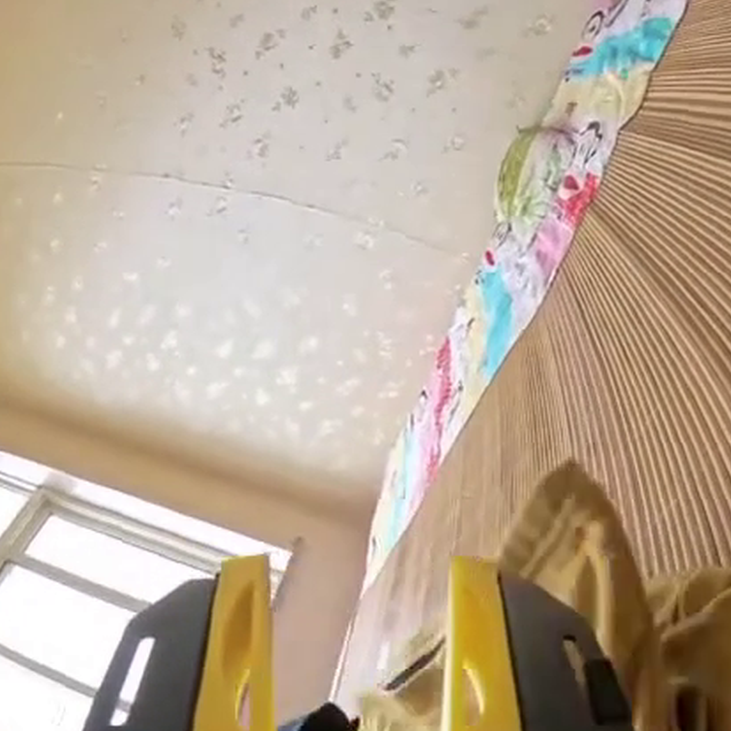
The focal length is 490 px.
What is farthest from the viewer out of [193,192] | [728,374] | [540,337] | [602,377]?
[193,192]

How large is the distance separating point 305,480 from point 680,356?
7.254ft

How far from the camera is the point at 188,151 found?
1.738 m

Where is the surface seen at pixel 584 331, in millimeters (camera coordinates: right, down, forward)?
(273, -57, 612)

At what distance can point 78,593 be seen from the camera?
198.9 cm

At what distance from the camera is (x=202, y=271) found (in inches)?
77.63

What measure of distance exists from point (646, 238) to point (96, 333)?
2.307 metres

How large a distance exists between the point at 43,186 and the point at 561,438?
2229 mm

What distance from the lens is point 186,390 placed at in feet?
7.536

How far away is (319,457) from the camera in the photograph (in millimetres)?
2331

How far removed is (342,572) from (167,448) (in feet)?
3.816

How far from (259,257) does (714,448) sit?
179.8cm

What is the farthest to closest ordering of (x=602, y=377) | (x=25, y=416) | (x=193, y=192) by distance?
(x=25, y=416), (x=193, y=192), (x=602, y=377)

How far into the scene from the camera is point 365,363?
80.14 inches

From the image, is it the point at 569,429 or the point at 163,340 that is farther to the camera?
the point at 163,340

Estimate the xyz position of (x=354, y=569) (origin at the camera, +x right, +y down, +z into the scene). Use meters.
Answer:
(-0.047, 0.947, 2.188)

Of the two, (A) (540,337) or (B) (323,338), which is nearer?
(A) (540,337)

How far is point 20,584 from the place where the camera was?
1.938 m

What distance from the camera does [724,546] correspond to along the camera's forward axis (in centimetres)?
22.7

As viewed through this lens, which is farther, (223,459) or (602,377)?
(223,459)

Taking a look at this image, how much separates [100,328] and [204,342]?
0.553m

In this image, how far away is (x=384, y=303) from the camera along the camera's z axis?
1892mm

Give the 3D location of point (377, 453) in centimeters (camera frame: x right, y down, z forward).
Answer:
(5.8, 39.7, 224.3)
